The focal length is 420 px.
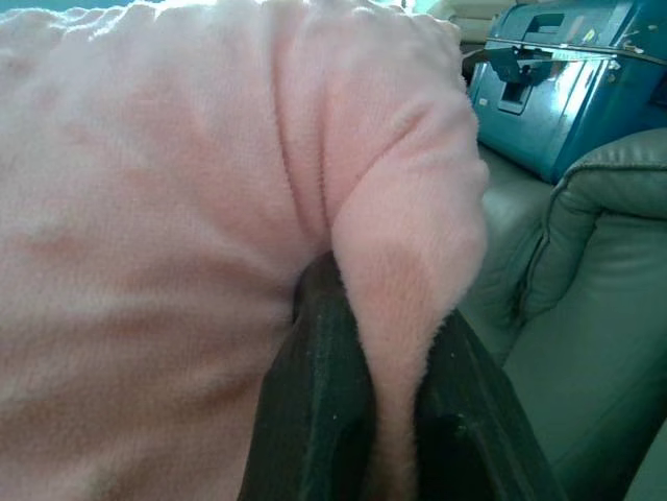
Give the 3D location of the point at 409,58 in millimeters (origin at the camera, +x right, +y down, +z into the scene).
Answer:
(16, -43, 96)

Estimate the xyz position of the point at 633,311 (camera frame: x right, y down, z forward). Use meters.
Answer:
(0.321, 0.066, 0.460)

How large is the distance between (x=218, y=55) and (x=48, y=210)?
0.051m

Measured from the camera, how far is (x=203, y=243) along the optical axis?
84 mm

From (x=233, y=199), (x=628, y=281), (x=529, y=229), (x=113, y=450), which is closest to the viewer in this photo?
(x=113, y=450)

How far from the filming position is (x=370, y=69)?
0.313 ft

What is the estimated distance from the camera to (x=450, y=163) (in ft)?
0.256

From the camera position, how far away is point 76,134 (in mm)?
86

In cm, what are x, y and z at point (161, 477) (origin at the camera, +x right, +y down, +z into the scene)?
(-2.9, 3.8, 7.0)

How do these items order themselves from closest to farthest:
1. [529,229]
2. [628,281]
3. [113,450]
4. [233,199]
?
[113,450]
[233,199]
[628,281]
[529,229]

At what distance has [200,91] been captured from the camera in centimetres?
9.4

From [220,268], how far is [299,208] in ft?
0.072

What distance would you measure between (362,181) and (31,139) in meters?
0.068

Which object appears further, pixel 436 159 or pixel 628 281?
pixel 628 281

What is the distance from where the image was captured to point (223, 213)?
0.089 meters

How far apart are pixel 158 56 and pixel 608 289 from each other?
544mm

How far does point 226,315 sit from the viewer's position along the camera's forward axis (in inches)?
3.24

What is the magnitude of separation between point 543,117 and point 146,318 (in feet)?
2.556

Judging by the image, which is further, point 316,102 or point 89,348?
point 316,102

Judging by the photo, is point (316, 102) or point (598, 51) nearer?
point (316, 102)

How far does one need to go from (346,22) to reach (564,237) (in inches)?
20.86

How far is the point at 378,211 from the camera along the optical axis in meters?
0.080

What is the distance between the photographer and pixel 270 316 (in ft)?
0.277
